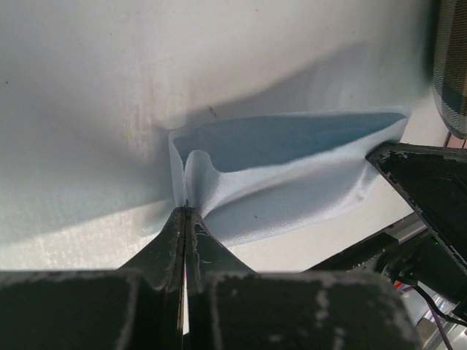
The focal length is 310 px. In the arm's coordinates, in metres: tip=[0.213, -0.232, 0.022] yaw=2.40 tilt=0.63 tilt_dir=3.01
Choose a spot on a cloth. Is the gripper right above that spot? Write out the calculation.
Cloth: pixel (274, 173)
Going straight down, the gripper lands at: (170, 198)
Error right in the picture ≈ 0.049 m
Error up in the picture ≈ 0.011 m
Picture right, in the arm's axes = (cos(yaw), sin(yaw)) = (cos(2.40), sin(2.40)) = (-0.737, 0.675)
Picture up, in the arm's axes = (-sin(yaw), cos(yaw)) = (-0.675, -0.737)
Move = error right × picture right + error up × picture up = 0.049 × (-0.737, 0.675) + 0.011 × (-0.675, -0.737) = (-0.044, 0.025) m
Target = tip + move = (0.213, -0.232) + (-0.044, 0.025) = (0.169, -0.207) m
Distance to move = √((-0.044)² + 0.025²) = 0.051 m
Lined up (within 0.02 m)? 0.051 ≥ 0.02, so no
